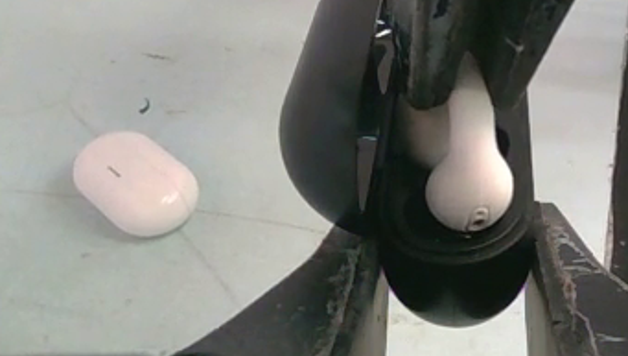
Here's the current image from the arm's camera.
Q1. Report the depth value at pixel [396, 122]. (in inches)
A1. 4.7 in

Q2. What's the depth to pixel [490, 229]? (in inches)
A2. 4.5 in

Q3. In terms of distance from the camera, does pixel [558, 6] exceed pixel [468, 344]?
A3. No

Q4. Camera distance of pixel [470, 181]? (in inches)
A4. 4.3 in

Q5. I need the actual distance from pixel [490, 229] to pixel [470, 181], not the on-screen one. (in inches)
A5. 0.4 in

